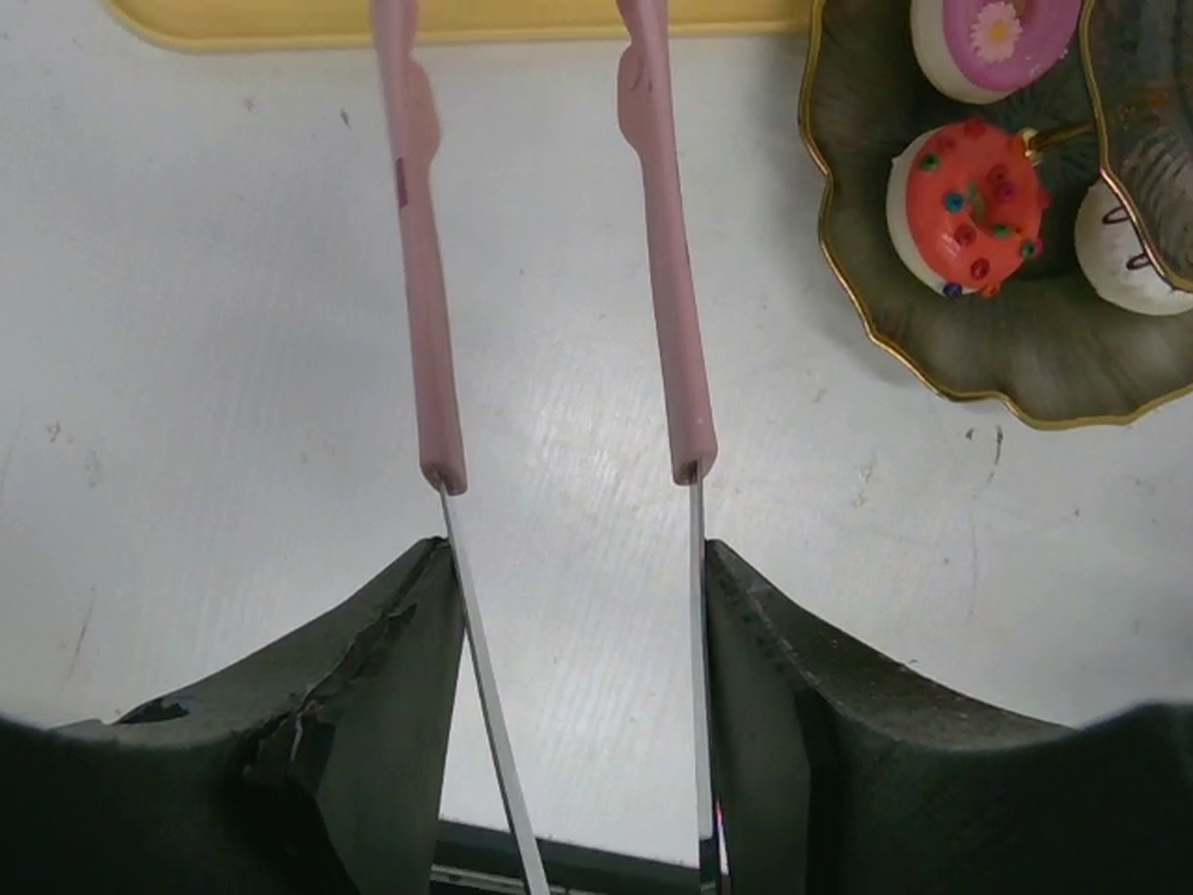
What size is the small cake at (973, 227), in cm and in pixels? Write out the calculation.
Actual size ≈ 6.8 cm
Opposite edges: (930, 131), (999, 285)
Apparent size = √((999 - 930)² + (285 - 131)²) = 169 px
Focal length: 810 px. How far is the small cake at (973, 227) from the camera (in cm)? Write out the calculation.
Depth = focal length · actual size / apparent size = 810 · 6.8 / 169 = 32.6 cm
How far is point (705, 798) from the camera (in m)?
0.375
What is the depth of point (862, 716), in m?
0.069
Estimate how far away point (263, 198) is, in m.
0.312
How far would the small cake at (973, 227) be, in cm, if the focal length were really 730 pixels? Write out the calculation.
Depth = focal length · actual size / apparent size = 730 · 6.8 / 169 = 29.4 cm
